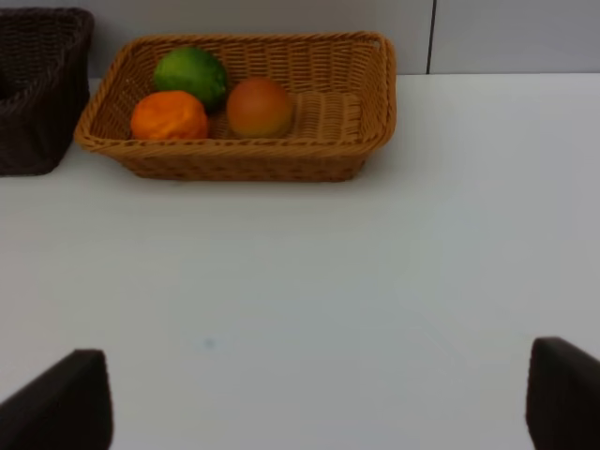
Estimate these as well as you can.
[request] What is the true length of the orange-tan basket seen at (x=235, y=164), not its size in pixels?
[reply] 293 millimetres
